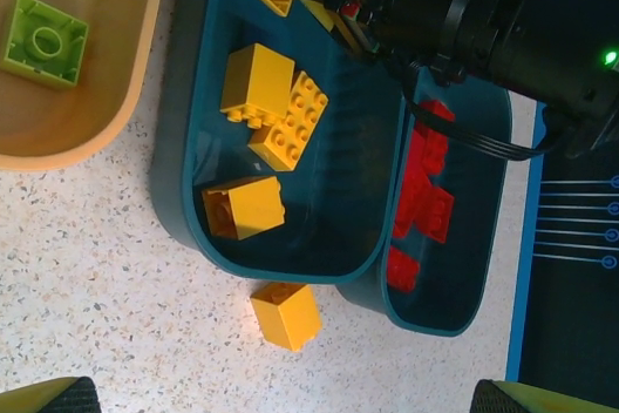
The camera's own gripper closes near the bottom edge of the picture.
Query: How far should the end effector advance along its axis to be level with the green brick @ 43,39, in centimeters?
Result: 16.5 cm.
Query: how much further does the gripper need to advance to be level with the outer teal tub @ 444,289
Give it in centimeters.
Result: 29.4 cm.
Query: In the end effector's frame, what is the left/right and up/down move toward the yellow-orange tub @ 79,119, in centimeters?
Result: Left: 9.9 cm, then up: 2.4 cm.
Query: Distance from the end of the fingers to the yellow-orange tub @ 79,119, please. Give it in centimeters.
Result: 18.0 cm.
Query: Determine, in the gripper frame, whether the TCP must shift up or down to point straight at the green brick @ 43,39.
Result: Up.
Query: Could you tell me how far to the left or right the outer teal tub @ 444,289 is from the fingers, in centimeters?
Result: Right: 15.0 cm.
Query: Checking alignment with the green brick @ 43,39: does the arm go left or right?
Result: Left.
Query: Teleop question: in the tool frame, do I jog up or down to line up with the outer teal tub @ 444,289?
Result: Down.
